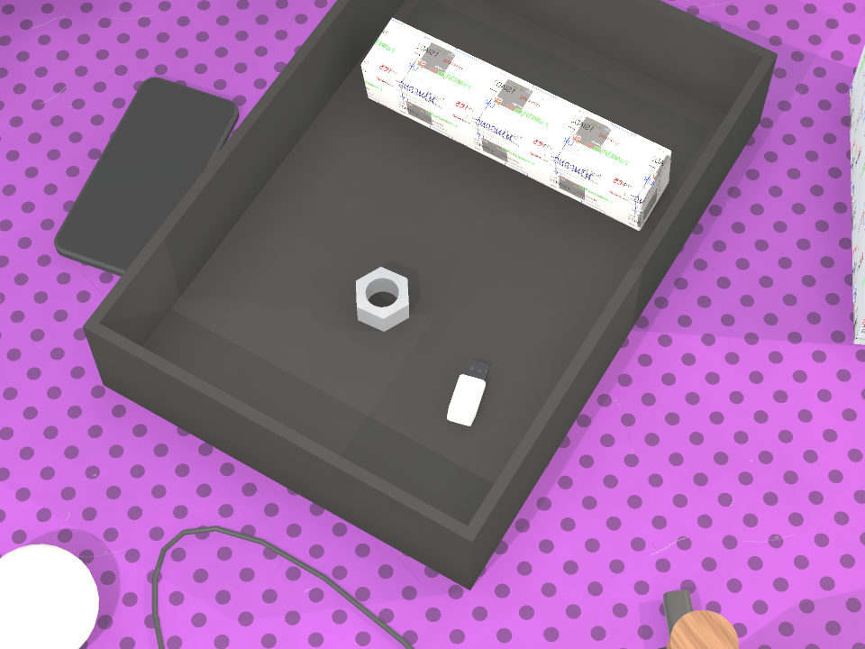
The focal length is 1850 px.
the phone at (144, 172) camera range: 119.4 cm
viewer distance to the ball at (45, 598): 99.7 cm
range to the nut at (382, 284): 114.9 cm
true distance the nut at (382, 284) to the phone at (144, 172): 17.7 cm
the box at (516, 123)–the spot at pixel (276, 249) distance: 17.2 cm
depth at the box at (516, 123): 116.3 cm
